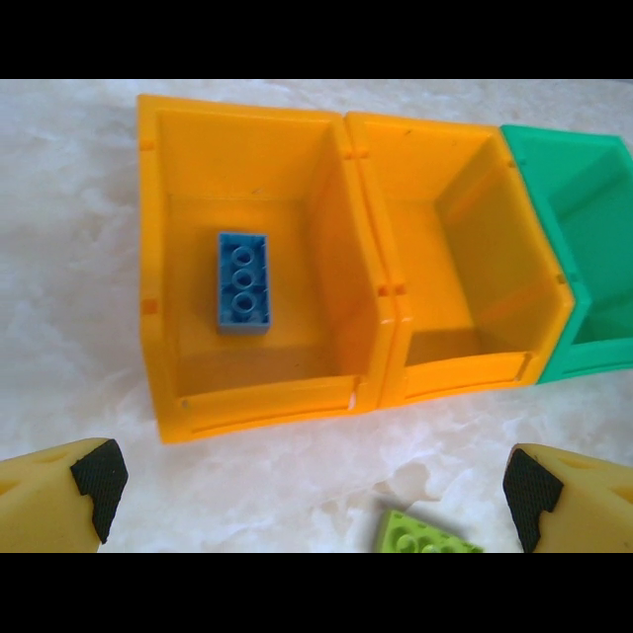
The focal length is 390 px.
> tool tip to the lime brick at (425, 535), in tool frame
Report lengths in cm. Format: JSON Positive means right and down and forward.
{"right_cm": 6.8, "down_cm": 14.5, "forward_cm": 8.1}
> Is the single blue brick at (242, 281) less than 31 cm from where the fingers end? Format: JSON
{"result": true}
